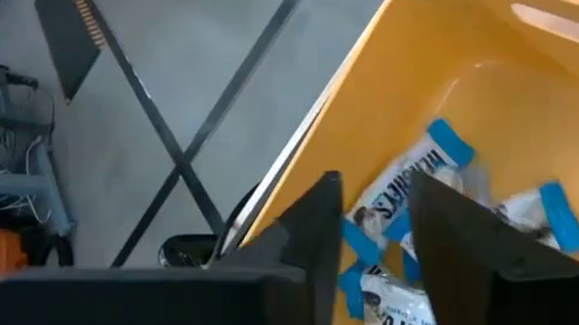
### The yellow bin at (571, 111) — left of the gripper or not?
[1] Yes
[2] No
2

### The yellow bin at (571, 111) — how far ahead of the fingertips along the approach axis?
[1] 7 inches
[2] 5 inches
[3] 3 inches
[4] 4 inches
4

